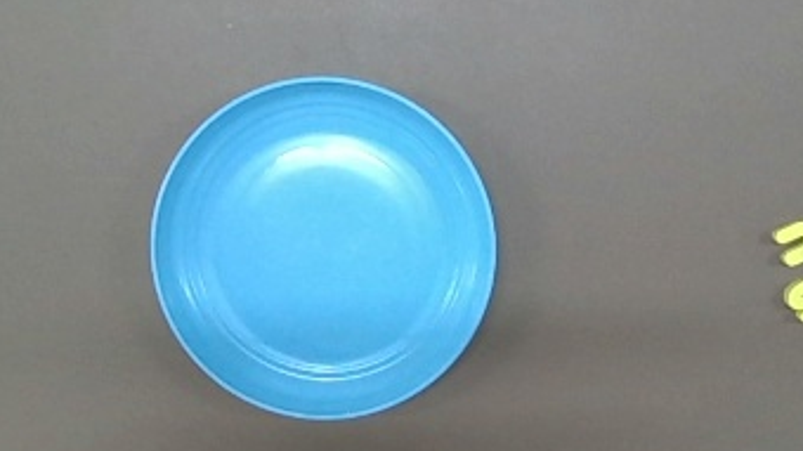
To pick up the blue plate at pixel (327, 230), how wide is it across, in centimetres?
19.7 centimetres
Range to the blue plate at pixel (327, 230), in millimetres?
542 millimetres
